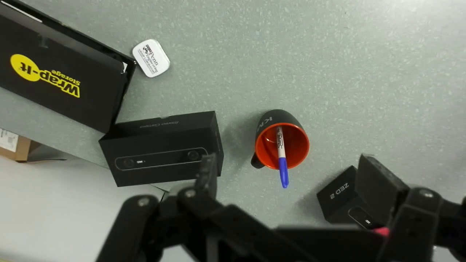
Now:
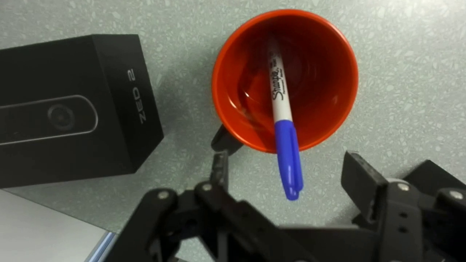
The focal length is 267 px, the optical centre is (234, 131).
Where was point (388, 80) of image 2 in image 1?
[331, 130]
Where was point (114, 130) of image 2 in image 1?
hidden
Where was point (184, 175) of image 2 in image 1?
[233, 172]
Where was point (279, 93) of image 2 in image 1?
[280, 145]
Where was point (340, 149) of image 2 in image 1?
[310, 160]
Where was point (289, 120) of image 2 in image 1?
[284, 157]
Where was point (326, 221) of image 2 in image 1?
[304, 194]
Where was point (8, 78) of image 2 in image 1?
[174, 141]
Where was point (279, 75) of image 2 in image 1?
[280, 136]
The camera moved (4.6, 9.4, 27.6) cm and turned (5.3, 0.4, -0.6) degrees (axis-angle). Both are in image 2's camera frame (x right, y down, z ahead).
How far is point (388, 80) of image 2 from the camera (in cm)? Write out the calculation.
Same point in image 1: (331, 130)
Lens distortion: small
Without the rotation = (331, 130) rotated by (-5.3, -0.4, 0.6) degrees = (329, 156)
Parallax in y = 156 - 80 = 76 px
Pixels from centre = 156 - 131 = 25 px
Depth = (focal length * move down - pixels from centre * move ahead) / parallax = (267 * 9.4 - 25 * 27.6) / 76 = (2509.8 - 690) / 76 = 1819.8 / 76 = 23.9 cm
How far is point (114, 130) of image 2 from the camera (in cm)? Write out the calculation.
Same point in image 1: hidden, so can't triangulate
Depth by eye ~ 19.0 cm
